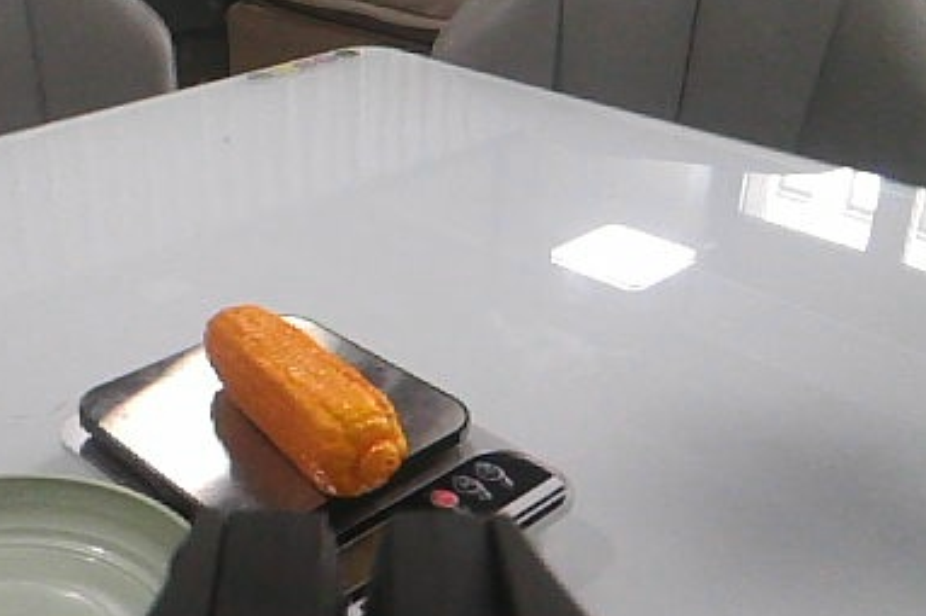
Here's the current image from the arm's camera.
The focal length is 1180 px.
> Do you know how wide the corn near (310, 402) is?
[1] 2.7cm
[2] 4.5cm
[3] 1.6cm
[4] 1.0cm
[2] 4.5cm
